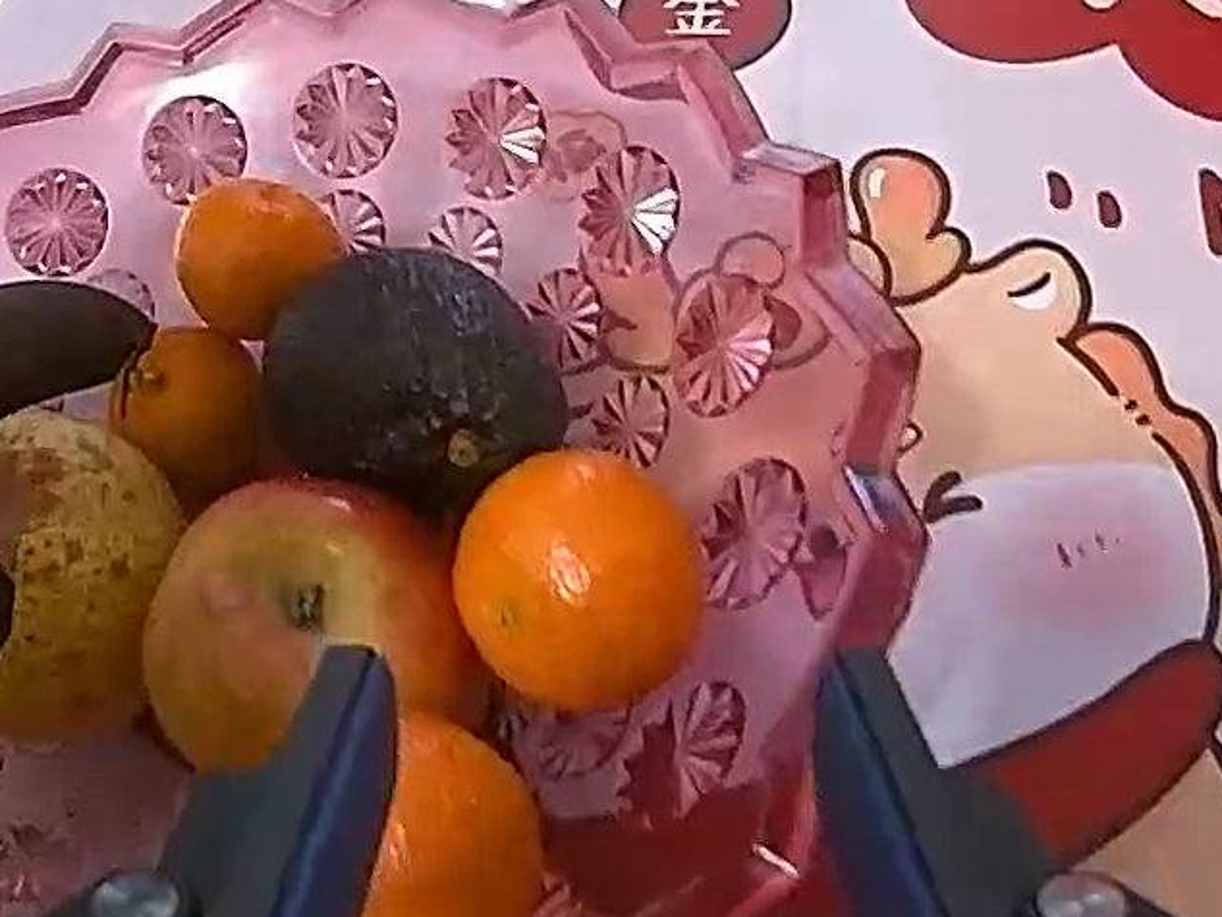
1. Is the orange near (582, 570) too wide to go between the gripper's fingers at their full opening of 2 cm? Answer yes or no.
Yes.
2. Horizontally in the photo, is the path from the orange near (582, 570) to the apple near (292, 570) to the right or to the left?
Left.
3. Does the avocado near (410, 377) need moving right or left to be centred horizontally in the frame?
Right.
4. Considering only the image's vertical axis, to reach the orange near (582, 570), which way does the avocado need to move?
Down.
